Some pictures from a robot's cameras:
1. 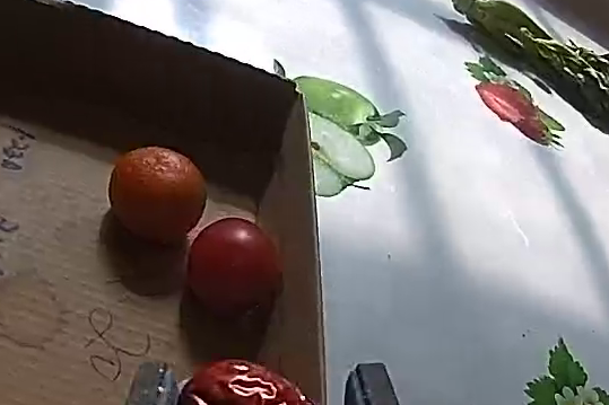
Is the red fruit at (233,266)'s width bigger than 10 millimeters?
yes
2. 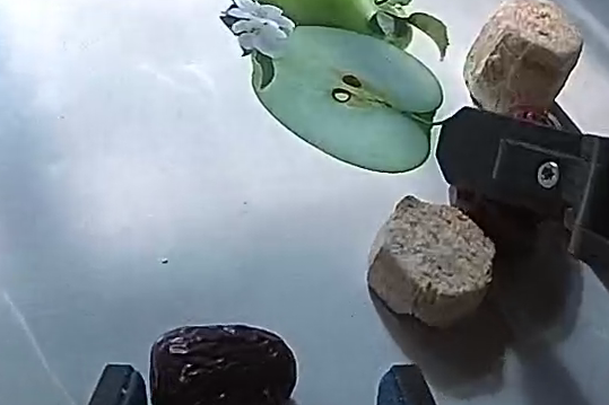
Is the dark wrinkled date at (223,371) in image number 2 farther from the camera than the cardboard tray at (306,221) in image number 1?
no
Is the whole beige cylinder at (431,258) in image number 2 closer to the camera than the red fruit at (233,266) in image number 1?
yes
